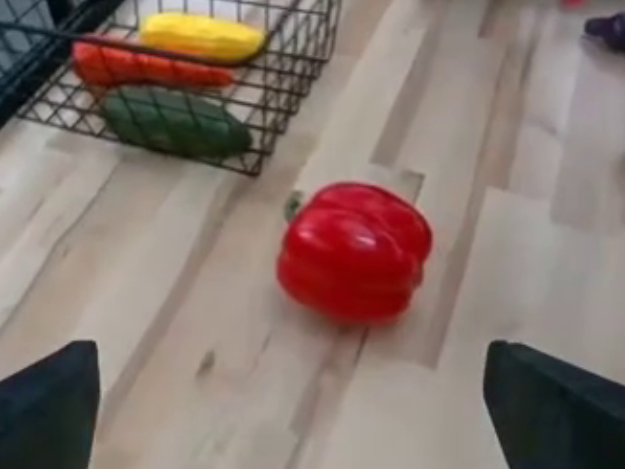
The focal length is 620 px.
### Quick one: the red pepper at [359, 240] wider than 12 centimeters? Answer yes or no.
no

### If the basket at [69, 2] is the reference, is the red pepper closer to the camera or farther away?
closer

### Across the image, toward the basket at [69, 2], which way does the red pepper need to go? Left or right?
left

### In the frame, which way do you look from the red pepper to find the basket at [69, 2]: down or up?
up

